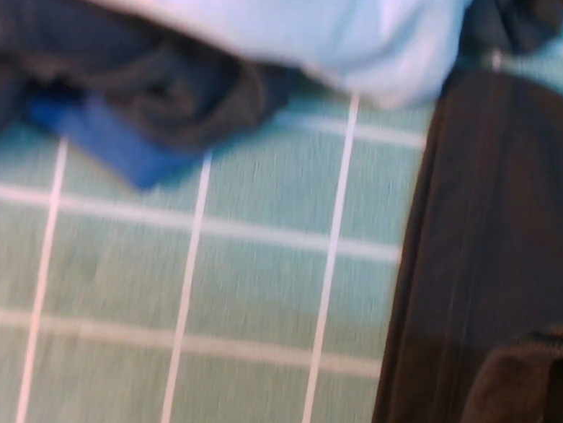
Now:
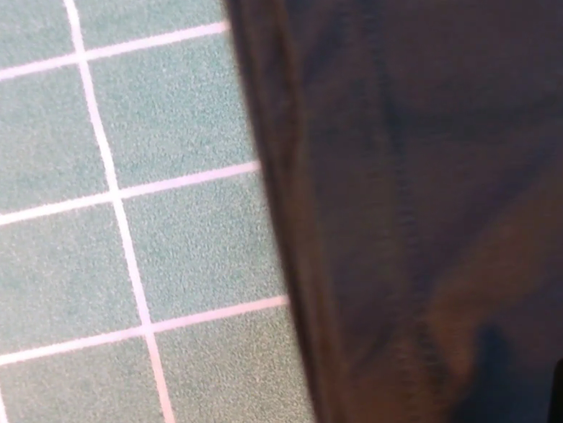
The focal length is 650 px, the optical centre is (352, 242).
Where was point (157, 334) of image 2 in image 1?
out of view
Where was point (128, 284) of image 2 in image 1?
out of view
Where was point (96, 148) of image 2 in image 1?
[298, 422]
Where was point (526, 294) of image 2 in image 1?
out of view
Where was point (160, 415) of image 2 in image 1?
out of view
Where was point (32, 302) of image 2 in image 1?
out of view
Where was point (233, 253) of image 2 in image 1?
out of view
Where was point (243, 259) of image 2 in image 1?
out of view
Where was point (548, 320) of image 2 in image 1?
out of view
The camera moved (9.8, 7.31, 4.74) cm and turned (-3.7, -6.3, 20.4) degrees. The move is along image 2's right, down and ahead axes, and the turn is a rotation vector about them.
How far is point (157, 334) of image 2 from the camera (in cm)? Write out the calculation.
Match in image 1: out of view, so can't triangulate
Depth ~ 18.8 cm
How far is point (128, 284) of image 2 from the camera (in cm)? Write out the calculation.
Match in image 1: out of view, so can't triangulate
Depth ~ 18.7 cm
